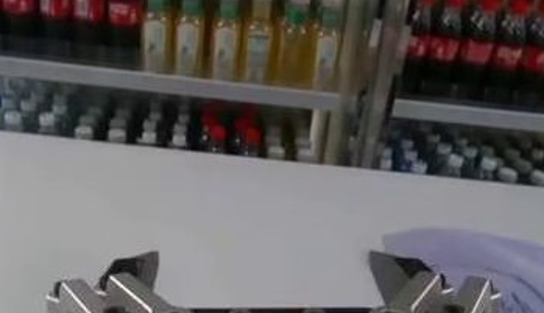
**The surface at (x=86, y=19) — depth?
A: 611 millimeters
B: 1698 millimeters
C: 1018 millimeters**
C

**Does the camera see the surface at (x=192, y=254) at a greater distance than the surface at (x=314, y=125)?
A: Yes
B: No**
B

**hey which is further back, the surface at (x=106, y=80) or the surface at (x=416, y=190)
A: the surface at (x=106, y=80)
B: the surface at (x=416, y=190)**
A

